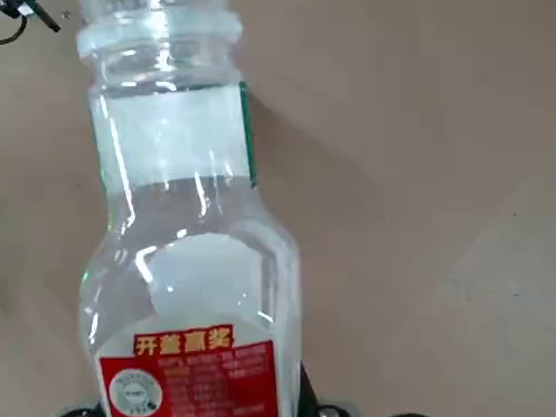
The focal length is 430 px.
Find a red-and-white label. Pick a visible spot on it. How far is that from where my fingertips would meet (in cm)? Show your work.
Where the fingertips would meet: at (218, 370), depth ≈ 15.6 cm
Red-and-white label: at (194, 395), depth ≈ 10.0 cm
Forward = object depth - fingertip depth = 10.0 - 15.6 = -5.6 cm
Right of the fingertips ≈ -0.3 cm
Down from the fingertips ≈ -1.4 cm
Total distance = √(forward² + right² + down²) = √((-5.6)² + (-0.3)² + (-1.4)²) = 5.8 cm
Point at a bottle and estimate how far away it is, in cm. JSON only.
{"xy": [189, 311], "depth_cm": 9.9}
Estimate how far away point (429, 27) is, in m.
0.62
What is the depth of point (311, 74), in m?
0.68
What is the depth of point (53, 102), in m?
0.85
